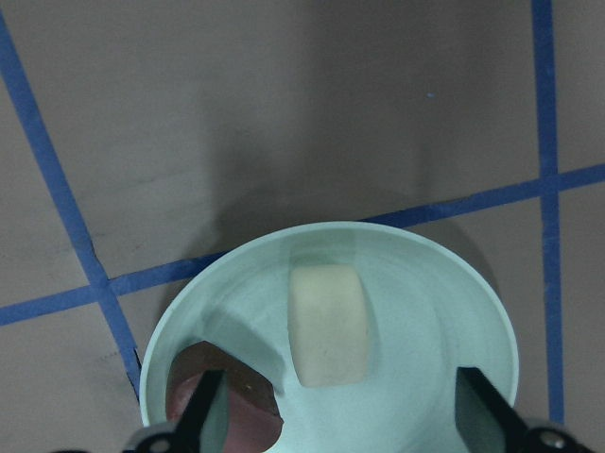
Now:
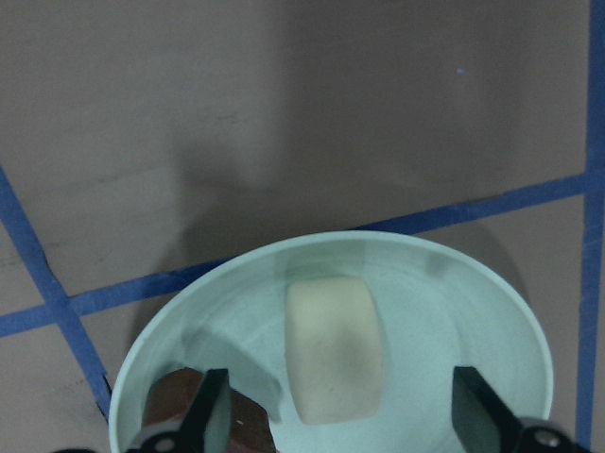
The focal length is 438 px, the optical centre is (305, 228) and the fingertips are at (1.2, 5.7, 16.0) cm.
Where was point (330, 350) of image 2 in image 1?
[325, 324]
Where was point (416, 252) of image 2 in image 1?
[399, 243]
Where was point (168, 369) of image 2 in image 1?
[189, 342]
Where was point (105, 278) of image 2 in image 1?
[140, 263]
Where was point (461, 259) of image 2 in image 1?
[438, 249]
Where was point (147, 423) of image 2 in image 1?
[171, 387]
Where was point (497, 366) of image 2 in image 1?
[472, 346]
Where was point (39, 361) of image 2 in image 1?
[80, 335]
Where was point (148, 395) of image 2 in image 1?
[172, 364]
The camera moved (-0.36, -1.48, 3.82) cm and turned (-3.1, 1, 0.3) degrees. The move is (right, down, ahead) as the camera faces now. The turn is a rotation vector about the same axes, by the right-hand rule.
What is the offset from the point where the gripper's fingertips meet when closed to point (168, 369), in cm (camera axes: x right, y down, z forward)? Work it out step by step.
In image 1: (189, 342)
Lens distortion: small
Corrected for the turn = (189, 342) rotated by (3.1, -1, -0.3) degrees = (183, 318)
Shift in y = 318 - 369 = -51 px
Pixels from centre = 318 - 228 = 90 px
Depth = (focal length * move down - pixels from centre * move ahead) / shift = (438 * (-1.48) - 90 * 3.82) / (-51) = (-648.24 - 343.8) / (-51) = -992.04 / (-51) = 19.5 cm
Right of the camera = (x - centre x) * depth / focal length = (168 - 305) * 19.5 / 438 = -6.1 cm
Down from the camera = (y - centre y) * depth / focal length = (369 - 228) * 19.5 / 438 = 6.3 cm
Offset = (right, down, depth) - fingertips = (-6.1, 6.3, 19.5) - (1.2, 5.7, 16.0) = (-7.3, 0.6, 3.5) cm
Between the fingers? no
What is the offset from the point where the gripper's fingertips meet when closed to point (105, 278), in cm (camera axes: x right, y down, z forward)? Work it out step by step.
In image 1: (140, 263)
Lens distortion: small
Corrected for the turn = (140, 263) rotated by (3.1, -1, -0.3) degrees = (132, 240)
Shift in y = 240 - 278 = -38 px
Pixels from centre = 240 - 228 = 12 px
Depth = (focal length * move down - pixels from centre * move ahead) / shift = (438 * (-1.48) - 12 * 3.82) / (-38) = (-648.24 - 45.84) / (-38) = -694.08 / (-38) = 18.3 cm
Right of the camera = (x - centre x) * depth / focal length = (105 - 305) * 18.3 / 438 = -8.4 cm
Down from the camera = (y - centre y) * depth / focal length = (278 - 228) * 18.3 / 438 = 2.1 cm
Offset = (right, down, depth) - fingertips = (-8.4, 2.1, 18.3) - (1.2, 5.7, 16.0) = (-9.6, -3.6, 2.3) cm
Between the fingers? no
